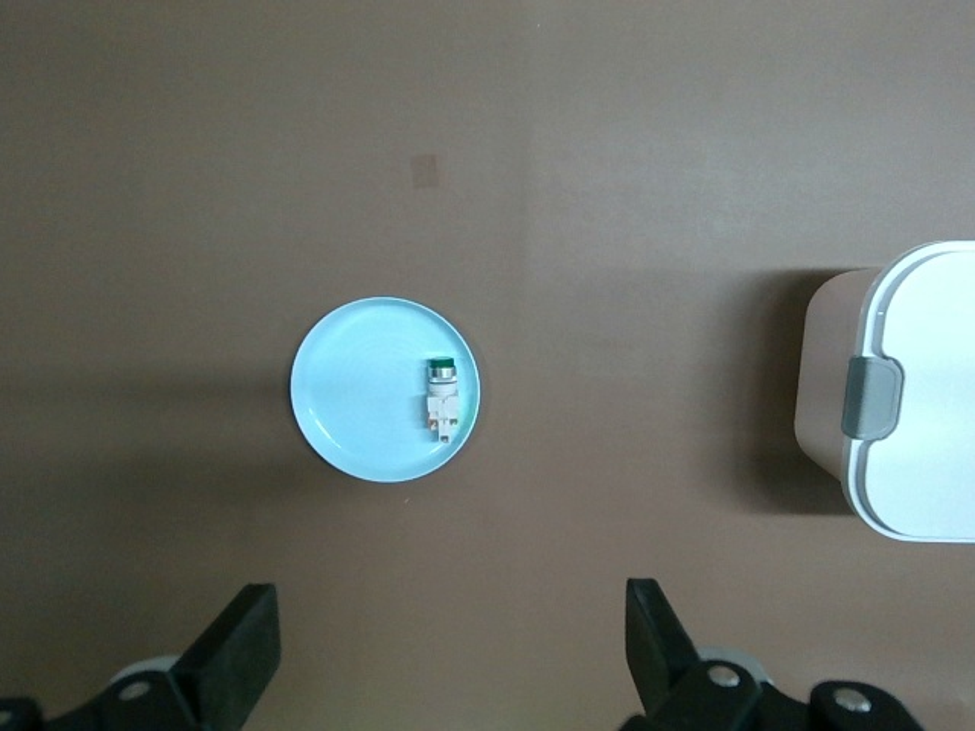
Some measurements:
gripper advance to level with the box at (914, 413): 290 millimetres
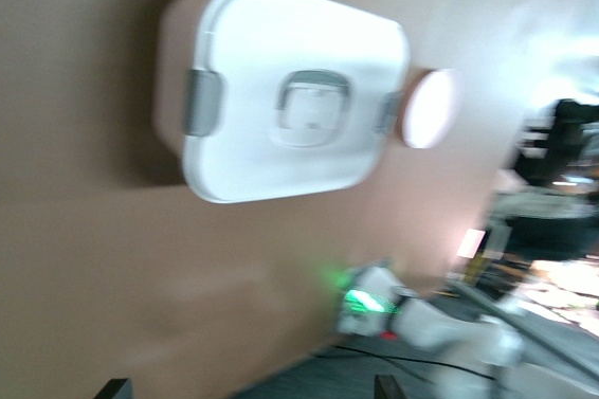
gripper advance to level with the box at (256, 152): 336 millimetres
